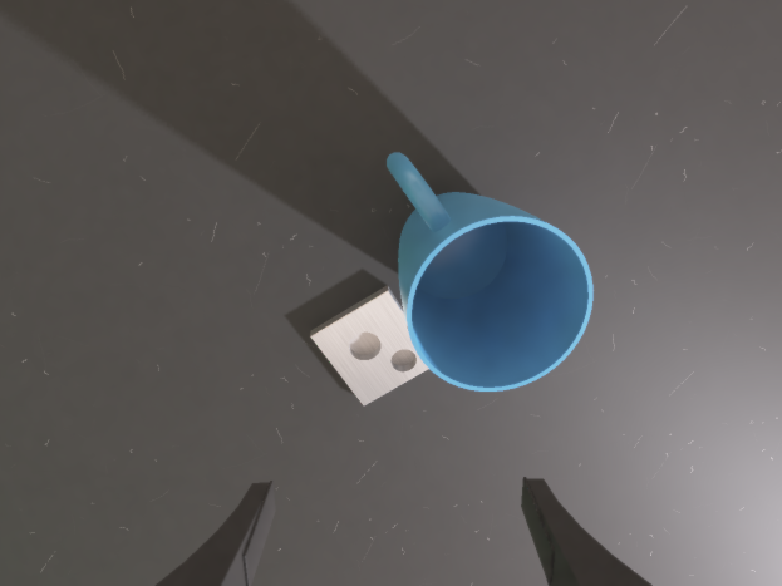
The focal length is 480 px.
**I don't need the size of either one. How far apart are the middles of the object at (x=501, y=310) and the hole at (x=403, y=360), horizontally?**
about 8.0 centimetres

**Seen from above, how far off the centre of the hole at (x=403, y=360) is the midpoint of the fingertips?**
about 6.3 centimetres

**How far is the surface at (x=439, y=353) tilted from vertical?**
about 2°

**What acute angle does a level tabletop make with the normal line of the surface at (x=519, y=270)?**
about 6°

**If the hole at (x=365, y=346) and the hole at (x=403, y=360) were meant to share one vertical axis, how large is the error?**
about 2.8 centimetres

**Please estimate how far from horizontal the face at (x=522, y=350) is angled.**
about 88°

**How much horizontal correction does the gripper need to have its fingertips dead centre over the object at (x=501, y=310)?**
about 5.5 centimetres

